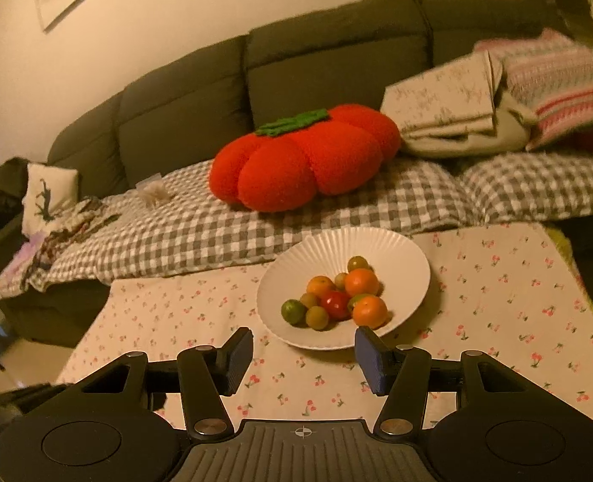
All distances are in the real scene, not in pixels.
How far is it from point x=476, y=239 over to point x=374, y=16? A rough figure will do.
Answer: 0.77m
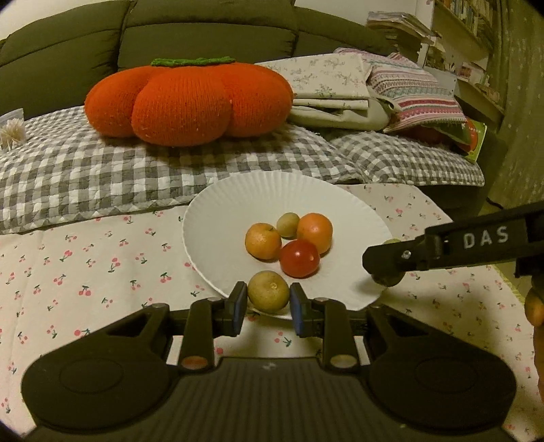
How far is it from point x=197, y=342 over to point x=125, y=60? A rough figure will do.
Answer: 0.86m
